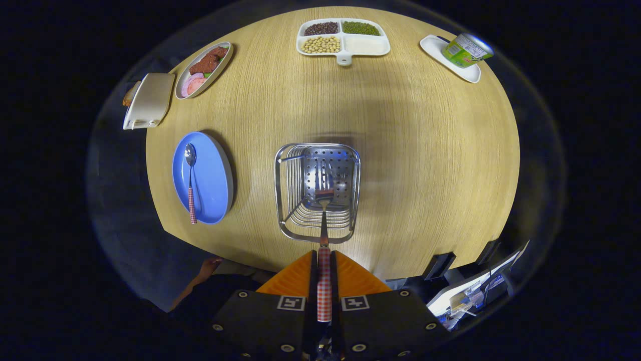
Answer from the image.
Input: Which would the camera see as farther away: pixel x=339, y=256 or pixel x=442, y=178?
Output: pixel x=442, y=178
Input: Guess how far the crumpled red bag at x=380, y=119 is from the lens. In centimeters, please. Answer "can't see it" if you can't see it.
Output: can't see it
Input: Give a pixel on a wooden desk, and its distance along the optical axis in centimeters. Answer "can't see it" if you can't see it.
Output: x=425, y=150, 20.3 cm
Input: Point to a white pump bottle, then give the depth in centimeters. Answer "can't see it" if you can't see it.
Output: can't see it
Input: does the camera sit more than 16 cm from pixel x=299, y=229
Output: yep
